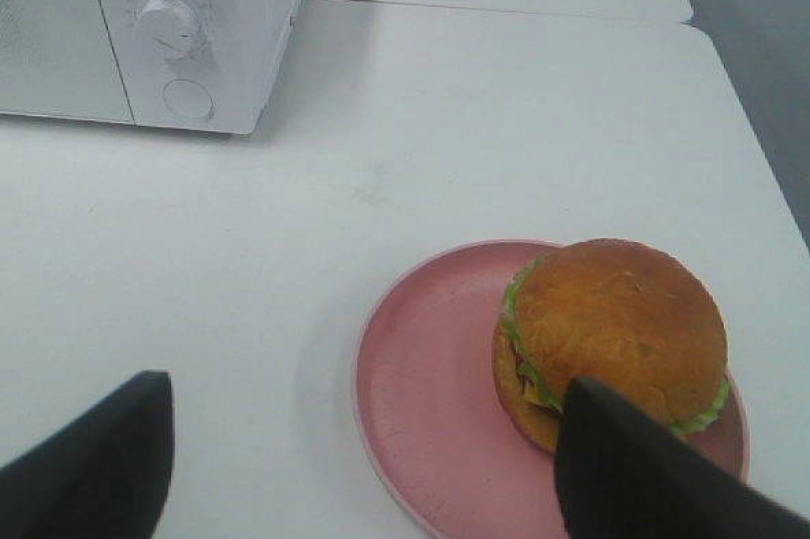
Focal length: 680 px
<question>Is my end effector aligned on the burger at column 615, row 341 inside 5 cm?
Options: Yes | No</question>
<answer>No</answer>
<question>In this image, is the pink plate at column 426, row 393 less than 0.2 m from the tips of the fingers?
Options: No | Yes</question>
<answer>No</answer>
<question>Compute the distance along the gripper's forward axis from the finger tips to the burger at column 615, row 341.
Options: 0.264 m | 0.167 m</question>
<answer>0.167 m</answer>
